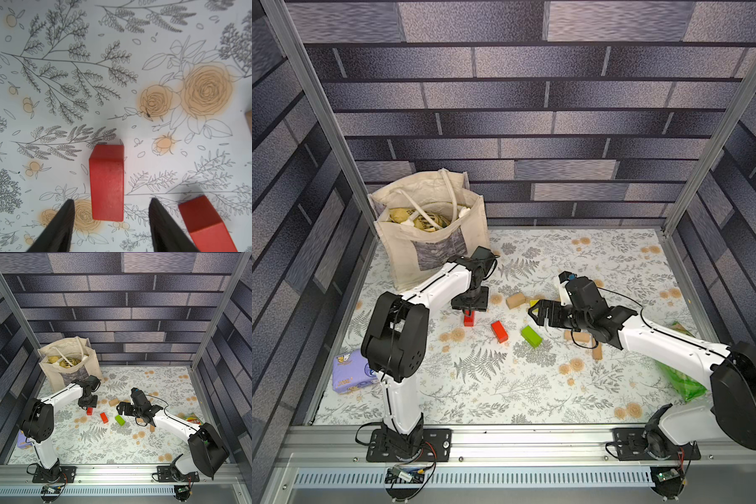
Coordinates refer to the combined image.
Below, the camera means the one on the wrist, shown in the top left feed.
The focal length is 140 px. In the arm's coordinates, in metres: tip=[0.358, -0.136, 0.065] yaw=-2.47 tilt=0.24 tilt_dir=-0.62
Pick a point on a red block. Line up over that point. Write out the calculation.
Red block: at (106, 185)
Where the gripper would land: (111, 183)
Error right in the picture ≈ -0.004 m
Error up in the picture ≈ -0.002 m
Picture right, in the arm's axes = (cos(yaw), sin(yaw)) = (cos(-2.47), sin(-2.47)) = (-0.783, -0.622)
Picture up, in the arm's axes = (-sin(yaw), cos(yaw)) = (0.622, -0.783)
Move = error right × picture right + error up × picture up = -0.004 × (-0.783, -0.622) + (-0.002) × (0.622, -0.783) = (0.002, 0.004) m
New position = tip + move = (0.358, -0.136) + (0.002, 0.004) = (0.360, -0.132) m
Distance to move = √(0.002² + 0.004²) = 0.004 m
Lined up to begin with (within 0.02 m)? 0.004 < 0.02, so yes
